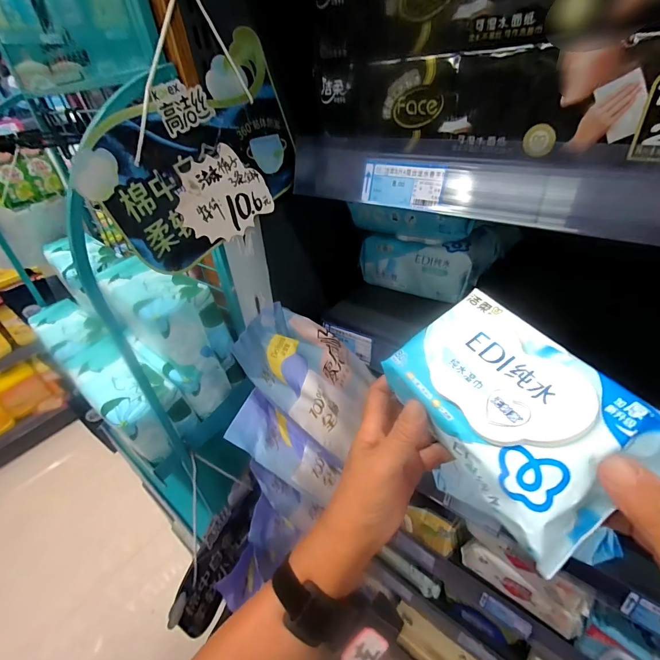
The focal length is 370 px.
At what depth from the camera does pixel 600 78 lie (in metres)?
0.24

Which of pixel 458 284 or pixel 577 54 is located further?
pixel 458 284

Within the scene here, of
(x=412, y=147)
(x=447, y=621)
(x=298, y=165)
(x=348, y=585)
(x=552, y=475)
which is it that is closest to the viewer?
(x=552, y=475)

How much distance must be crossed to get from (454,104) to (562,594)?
64.2cm

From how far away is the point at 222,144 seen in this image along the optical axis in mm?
359

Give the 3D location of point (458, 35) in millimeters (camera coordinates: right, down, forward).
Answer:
(96, -219, 276)

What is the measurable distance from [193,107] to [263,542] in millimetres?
471

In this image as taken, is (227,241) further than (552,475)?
Yes

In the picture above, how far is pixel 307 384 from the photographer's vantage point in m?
0.40

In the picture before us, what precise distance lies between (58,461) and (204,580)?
2.23 m

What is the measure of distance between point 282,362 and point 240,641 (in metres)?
0.23

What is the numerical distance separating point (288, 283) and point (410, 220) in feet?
0.61

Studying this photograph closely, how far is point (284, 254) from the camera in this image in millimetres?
500

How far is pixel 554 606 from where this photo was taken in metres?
0.56

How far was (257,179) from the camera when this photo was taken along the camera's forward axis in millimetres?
391

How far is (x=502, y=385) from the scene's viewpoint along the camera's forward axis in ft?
0.81

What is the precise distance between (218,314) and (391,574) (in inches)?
30.44

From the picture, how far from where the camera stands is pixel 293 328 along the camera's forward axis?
0.47m

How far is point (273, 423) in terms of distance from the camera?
1.356 ft

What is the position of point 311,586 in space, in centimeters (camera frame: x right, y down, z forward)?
(-1.4, 20.0, 28.9)

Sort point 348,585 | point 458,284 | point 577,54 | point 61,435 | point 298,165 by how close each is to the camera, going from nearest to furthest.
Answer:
point 577,54
point 348,585
point 298,165
point 458,284
point 61,435

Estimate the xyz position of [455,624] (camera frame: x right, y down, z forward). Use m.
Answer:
(0.281, 0.655, 0.825)

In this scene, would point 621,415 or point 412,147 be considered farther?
point 412,147
